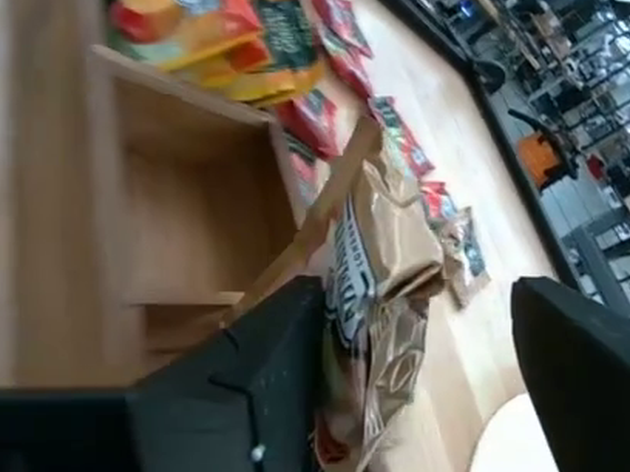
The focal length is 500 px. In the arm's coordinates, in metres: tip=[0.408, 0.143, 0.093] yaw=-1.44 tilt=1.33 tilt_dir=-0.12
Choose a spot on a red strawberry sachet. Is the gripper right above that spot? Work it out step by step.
Red strawberry sachet: at (334, 8)
Where the gripper would land: (170, 430)
Offset right in the image ≈ 0.020 m
Offset up in the image ≈ 0.377 m
Image right, in the arm's axes = (cos(yaw), sin(yaw)) = (cos(-1.44), sin(-1.44)) = (0.130, -0.991)
Image up, in the arm's axes = (-sin(yaw), cos(yaw)) = (0.991, 0.130)
Move = offset right × image right + offset up × image up = 0.020 × (0.130, -0.991) + 0.377 × (0.991, 0.130) = (0.376, 0.029) m
New position = tip + move = (0.408, 0.143) + (0.376, 0.029) = (0.784, 0.172) m
Distance to move = √(0.376² + 0.029²) = 0.377 m
Lined up (within 0.02 m)? 0.377 ≥ 0.02, so no
